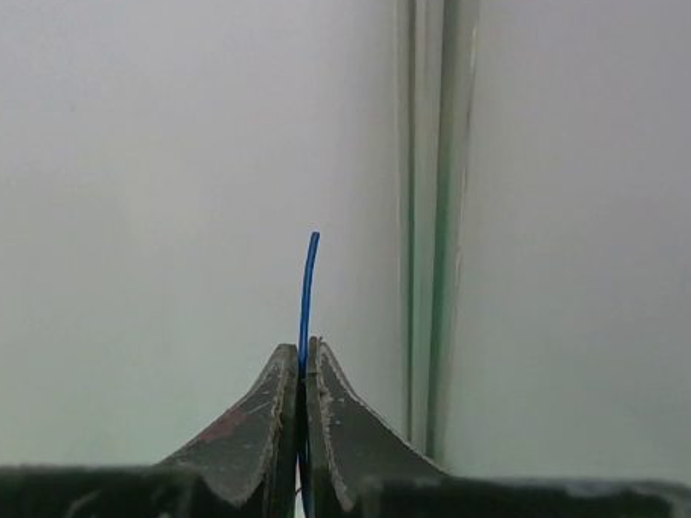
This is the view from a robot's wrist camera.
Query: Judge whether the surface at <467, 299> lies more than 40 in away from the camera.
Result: no
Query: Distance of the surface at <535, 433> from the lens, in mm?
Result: 403 mm
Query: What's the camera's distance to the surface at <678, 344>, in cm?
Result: 26.9 cm
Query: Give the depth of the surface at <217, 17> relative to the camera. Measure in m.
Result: 0.284 m
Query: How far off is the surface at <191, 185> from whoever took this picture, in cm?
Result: 32.7 cm
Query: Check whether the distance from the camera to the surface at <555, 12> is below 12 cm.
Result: no
